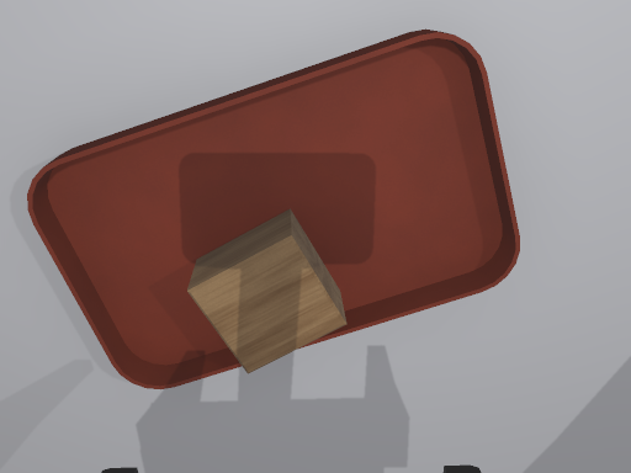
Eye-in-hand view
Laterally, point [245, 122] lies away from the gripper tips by 3 cm left.
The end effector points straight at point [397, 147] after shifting 4 cm right and 1 cm up.
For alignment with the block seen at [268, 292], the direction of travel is left.
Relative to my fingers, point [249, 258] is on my left.
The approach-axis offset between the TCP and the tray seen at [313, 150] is 17 cm.
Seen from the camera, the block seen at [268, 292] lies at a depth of 25 cm.
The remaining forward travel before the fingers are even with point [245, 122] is 17 cm.
